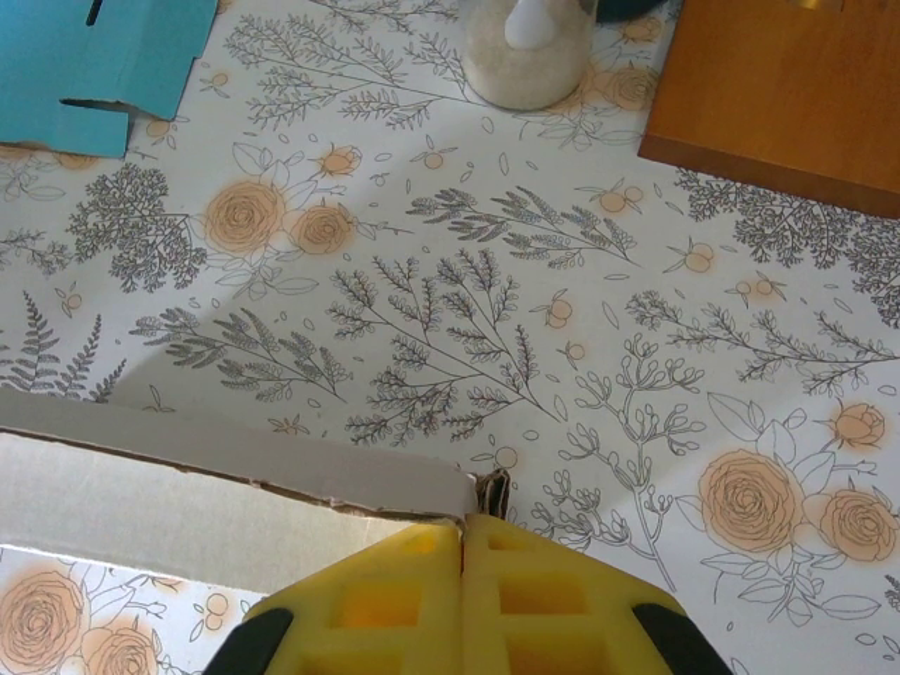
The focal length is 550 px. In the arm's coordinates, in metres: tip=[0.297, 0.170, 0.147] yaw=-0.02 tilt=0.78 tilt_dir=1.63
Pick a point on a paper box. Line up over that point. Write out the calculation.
Paper box: pixel (201, 499)
Where the gripper would land: (483, 537)
Offset right in the picture ~ -0.043 m
Offset up in the picture ~ 0.008 m
Picture right, in the arm's axes = (cos(yaw), sin(yaw)) = (cos(-0.02), sin(-0.02)) = (1.000, -0.020)
Picture up, in the arm's axes = (-sin(yaw), cos(yaw)) = (0.020, 1.000)
Move = offset right * picture right + offset up * picture up = -0.043 * (1.000, -0.020) + 0.008 * (0.020, 1.000) = (-0.043, 0.009) m
New position = tip + move = (0.297, 0.170) + (-0.043, 0.009) = (0.254, 0.179) m
Length of the move = sqrt((-0.043)**2 + 0.009**2) = 0.044 m
Lined up before moving (within 0.02 m)? 0.044 >= 0.02, so no
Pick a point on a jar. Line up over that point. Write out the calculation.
Jar: pixel (526, 56)
Where the gripper would land: (483, 537)
Offset right in the picture ~ 0.027 m
Offset up in the picture ~ 0.203 m
Picture right, in the arm's axes = (cos(yaw), sin(yaw)) = (cos(-0.02), sin(-0.02)) = (1.000, -0.020)
Picture up, in the arm's axes = (-sin(yaw), cos(yaw)) = (0.020, 1.000)
Move = offset right * picture right + offset up * picture up = 0.027 * (1.000, -0.020) + 0.203 * (0.020, 1.000) = (0.031, 0.202) m
New position = tip + move = (0.297, 0.170) + (0.031, 0.202) = (0.328, 0.372) m
Length of the move = sqrt(0.031**2 + 0.202**2) = 0.204 m
Lined up before moving (within 0.02 m)? 0.204 >= 0.02, so no
